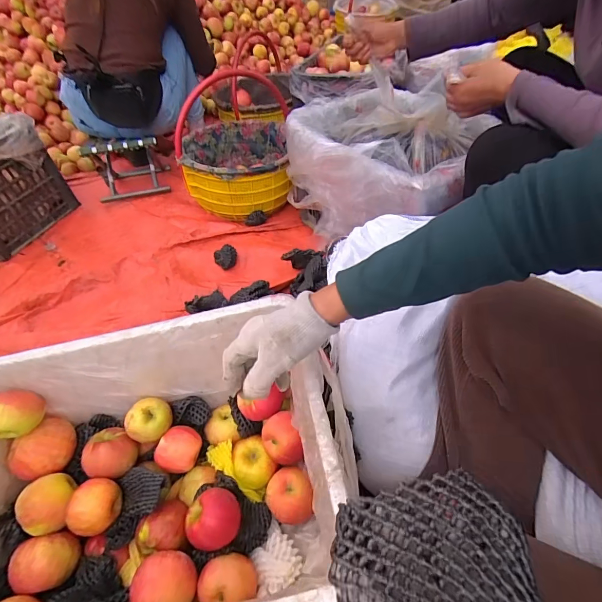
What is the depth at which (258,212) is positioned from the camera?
3.709 ft

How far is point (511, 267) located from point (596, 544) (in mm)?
328

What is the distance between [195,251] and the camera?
41.99 inches

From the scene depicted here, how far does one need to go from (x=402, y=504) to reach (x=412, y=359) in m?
0.28

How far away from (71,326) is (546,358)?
97.2cm

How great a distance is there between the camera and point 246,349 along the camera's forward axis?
0.36 meters

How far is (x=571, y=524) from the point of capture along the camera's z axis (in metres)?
0.40

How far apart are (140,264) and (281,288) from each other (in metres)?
0.45

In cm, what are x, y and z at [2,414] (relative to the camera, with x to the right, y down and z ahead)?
(-39.5, 15.0, 48.6)

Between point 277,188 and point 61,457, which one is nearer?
point 61,457

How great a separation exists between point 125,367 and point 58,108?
1814mm

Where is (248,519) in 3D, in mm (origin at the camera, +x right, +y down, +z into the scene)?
(-74, 309, 519)

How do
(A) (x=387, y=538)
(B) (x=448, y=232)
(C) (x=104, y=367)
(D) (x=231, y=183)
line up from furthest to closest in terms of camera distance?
(D) (x=231, y=183) → (C) (x=104, y=367) → (B) (x=448, y=232) → (A) (x=387, y=538)

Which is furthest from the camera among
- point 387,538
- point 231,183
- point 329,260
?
point 231,183

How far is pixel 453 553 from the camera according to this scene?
0.21m

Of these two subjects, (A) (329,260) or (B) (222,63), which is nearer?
(A) (329,260)

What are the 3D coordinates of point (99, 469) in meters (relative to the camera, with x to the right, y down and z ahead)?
(-0.293, 0.245, 0.534)

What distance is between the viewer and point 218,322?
51.1 cm

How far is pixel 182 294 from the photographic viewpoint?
0.95m

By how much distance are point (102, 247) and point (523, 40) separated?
144.7 cm

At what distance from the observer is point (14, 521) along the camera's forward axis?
0.49 m

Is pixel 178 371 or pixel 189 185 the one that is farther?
pixel 189 185

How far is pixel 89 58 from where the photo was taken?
3.453 feet
